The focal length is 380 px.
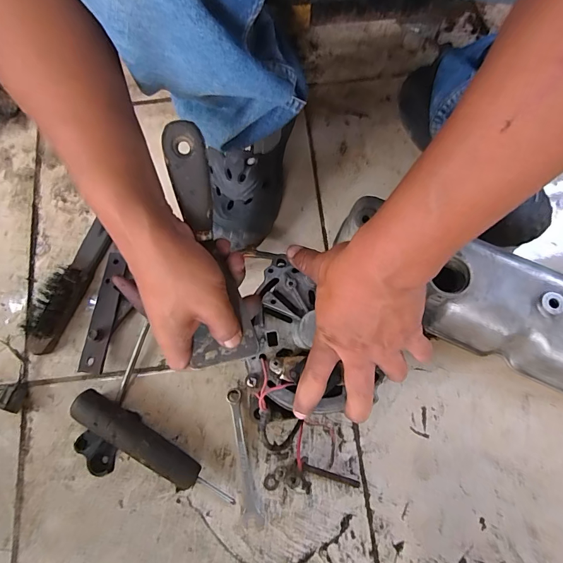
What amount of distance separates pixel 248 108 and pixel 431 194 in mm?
216

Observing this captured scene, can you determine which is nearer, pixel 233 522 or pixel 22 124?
pixel 233 522

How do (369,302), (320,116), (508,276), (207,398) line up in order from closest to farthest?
1. (369,302)
2. (508,276)
3. (207,398)
4. (320,116)

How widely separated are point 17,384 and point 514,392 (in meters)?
0.614

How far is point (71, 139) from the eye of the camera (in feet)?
0.816

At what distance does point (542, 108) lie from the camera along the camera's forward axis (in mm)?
165

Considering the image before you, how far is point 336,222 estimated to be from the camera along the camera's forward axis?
0.536m

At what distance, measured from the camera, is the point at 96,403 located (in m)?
0.443

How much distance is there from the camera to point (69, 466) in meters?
0.454

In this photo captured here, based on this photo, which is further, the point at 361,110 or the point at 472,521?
the point at 361,110

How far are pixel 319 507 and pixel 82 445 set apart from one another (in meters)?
0.288

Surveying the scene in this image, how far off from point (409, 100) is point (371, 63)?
0.375 feet

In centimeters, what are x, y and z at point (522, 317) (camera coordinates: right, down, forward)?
(26.8, 4.0, 42.3)

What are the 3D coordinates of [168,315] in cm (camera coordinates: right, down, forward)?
(-8.1, 2.4, 27.3)

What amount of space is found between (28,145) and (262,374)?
52.2 centimetres

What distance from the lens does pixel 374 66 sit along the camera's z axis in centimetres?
60.6

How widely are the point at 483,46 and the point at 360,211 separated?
0.720 feet

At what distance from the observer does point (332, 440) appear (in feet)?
1.505

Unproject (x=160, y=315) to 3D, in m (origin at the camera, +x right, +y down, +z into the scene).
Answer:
(-0.087, 0.025, 0.275)

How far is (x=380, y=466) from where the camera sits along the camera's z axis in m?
0.452

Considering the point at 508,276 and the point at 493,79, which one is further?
the point at 508,276

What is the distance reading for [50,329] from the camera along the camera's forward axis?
1.539 feet

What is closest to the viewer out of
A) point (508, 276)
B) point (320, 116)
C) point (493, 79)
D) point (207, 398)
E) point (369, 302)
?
point (493, 79)
